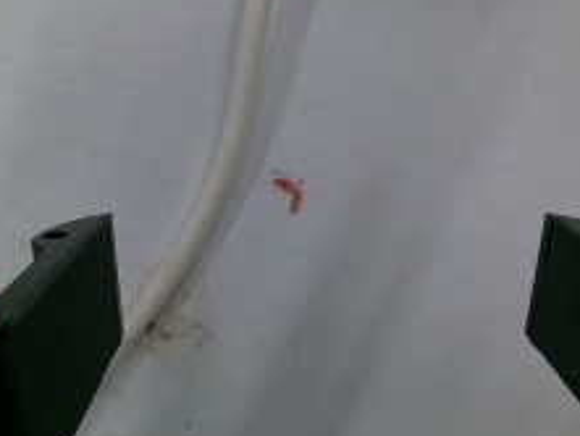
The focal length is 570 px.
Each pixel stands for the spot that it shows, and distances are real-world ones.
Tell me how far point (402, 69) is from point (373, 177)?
0.031 metres

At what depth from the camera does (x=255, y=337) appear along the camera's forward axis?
0.166 meters

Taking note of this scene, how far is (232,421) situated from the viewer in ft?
0.548

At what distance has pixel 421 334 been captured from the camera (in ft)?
0.546

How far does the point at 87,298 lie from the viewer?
9.2 cm

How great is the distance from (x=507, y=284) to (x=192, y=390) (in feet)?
0.320

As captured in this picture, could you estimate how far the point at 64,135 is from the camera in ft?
0.537

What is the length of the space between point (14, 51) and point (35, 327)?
0.389 ft

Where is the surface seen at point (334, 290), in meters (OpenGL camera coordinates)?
(0.013, -0.021, -0.166)

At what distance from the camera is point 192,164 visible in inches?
6.46

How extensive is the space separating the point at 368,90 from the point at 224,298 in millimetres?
73

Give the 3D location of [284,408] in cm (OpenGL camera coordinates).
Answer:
(-0.2, -5.7, -16.7)

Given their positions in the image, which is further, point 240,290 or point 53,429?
point 240,290

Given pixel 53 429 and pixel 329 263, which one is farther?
pixel 329 263

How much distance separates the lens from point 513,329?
16.7 cm

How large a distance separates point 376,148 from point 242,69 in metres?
0.044

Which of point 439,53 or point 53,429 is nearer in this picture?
point 53,429

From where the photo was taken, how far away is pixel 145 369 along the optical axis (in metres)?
0.166

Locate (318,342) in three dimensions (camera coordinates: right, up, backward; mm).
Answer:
(8, -37, -166)

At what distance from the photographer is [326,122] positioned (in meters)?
0.164

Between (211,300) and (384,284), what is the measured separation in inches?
2.00
